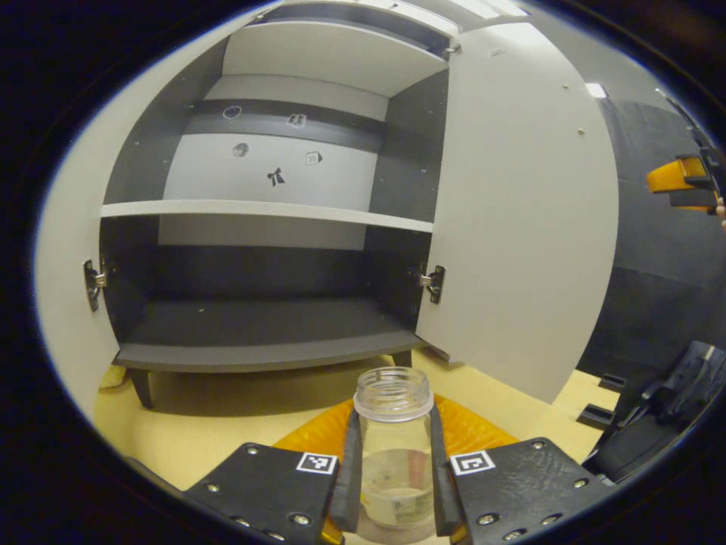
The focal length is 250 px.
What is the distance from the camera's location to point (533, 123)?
18.9cm

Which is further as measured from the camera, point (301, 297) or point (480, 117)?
point (301, 297)

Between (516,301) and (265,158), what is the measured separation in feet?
1.841

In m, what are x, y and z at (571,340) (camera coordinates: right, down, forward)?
(0.202, 0.076, 0.162)

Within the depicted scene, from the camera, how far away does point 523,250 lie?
0.222m

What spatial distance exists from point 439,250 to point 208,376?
1.518ft

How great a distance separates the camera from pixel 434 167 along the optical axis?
0.378 meters

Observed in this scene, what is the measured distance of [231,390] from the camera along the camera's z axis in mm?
314

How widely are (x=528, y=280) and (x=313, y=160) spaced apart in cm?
51.7

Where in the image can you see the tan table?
(206, 431)

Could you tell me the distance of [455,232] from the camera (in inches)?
12.40

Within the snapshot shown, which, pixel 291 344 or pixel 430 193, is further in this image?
pixel 430 193

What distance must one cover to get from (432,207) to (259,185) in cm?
37.4

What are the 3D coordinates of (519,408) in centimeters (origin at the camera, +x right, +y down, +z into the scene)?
(28.0, 28.6, 30.7)

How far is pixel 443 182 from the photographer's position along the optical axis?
0.343 metres

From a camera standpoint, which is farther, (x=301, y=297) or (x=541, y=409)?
(x=301, y=297)

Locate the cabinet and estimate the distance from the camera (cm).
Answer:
[266, 325], 36.3 cm

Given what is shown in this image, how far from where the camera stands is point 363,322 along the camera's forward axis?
415 mm

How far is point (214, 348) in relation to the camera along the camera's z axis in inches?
10.62
